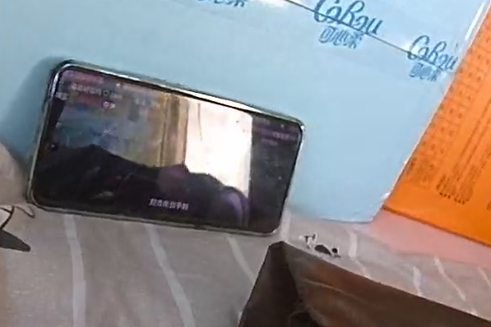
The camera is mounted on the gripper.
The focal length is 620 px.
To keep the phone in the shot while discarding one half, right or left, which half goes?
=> Right
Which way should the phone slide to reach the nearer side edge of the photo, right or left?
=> Left
